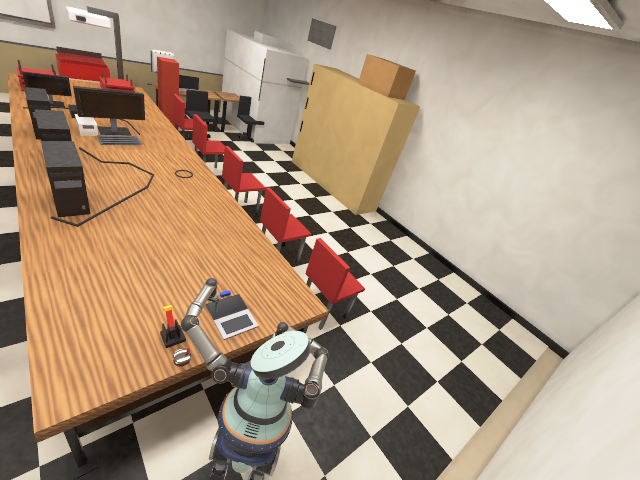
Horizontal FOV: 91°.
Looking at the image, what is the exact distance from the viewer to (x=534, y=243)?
405.8 cm

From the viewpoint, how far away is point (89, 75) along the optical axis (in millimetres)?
5436

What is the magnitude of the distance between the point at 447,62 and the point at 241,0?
5.428 metres

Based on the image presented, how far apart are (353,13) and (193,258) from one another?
542.9 centimetres

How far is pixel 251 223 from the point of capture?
3.247 m

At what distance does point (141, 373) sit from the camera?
5.828ft

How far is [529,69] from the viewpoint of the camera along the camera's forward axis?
377.9 centimetres

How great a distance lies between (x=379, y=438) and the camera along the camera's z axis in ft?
8.448

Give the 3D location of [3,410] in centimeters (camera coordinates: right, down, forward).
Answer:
(-209.1, 112.6, 207.3)

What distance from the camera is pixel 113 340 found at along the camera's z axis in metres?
1.885

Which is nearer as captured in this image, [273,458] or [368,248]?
[273,458]

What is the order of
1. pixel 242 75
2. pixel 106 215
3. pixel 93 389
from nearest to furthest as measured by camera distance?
pixel 93 389 < pixel 106 215 < pixel 242 75

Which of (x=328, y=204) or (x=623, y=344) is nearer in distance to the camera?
(x=623, y=344)

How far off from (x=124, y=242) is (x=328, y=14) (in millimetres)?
5893

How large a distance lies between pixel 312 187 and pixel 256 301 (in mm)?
3947

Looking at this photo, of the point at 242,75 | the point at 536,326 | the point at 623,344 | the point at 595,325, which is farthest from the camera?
the point at 242,75

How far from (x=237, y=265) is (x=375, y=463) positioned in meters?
1.902

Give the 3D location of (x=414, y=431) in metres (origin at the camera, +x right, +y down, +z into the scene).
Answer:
(0.813, 1.648, 2.701)

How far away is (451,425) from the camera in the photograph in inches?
111.71

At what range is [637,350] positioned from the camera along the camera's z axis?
1.904 meters

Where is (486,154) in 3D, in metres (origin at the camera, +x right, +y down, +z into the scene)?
(2.291, -1.176, 4.318)

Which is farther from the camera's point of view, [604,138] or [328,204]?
[328,204]

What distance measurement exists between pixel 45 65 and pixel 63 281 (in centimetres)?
631.7
